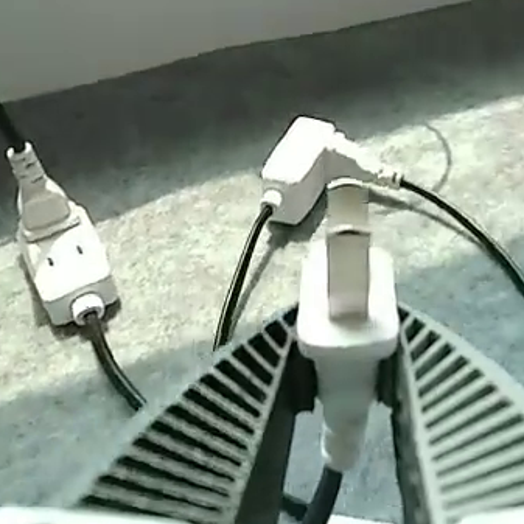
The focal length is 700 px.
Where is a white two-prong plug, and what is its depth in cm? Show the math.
Position in the image: (62, 254)
Opposite edges: (22, 151), (87, 314)
Size in the image = √((87 − 22)² + (314 − 151)²) = 175 px
True size ≈ 7.0 cm
Distance = focal length × true size ÷ size in the image = 700 × 7.0 ÷ 175 = 28.0 cm
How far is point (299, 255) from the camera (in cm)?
31.4
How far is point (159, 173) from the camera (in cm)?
36.1
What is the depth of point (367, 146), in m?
0.375
